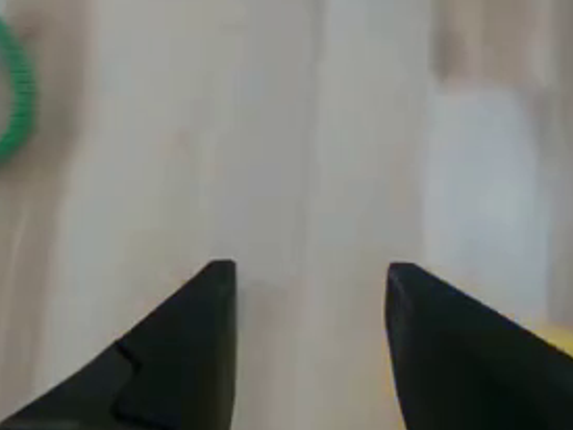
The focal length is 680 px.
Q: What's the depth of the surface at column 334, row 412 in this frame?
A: Approx. 25.0 centimetres.
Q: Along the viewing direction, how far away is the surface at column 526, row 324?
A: Approx. 25.0 centimetres.
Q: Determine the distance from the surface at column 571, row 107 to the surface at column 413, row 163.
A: Approx. 6.2 centimetres.
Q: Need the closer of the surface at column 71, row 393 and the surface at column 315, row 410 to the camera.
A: The surface at column 71, row 393.
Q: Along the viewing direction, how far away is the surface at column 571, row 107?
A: Approx. 25.7 centimetres.
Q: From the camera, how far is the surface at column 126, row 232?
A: Approx. 25.9 centimetres.
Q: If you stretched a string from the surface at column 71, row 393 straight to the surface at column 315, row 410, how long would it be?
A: Approx. 19.4 centimetres.
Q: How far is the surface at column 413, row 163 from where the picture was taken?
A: Approx. 25.7 centimetres.
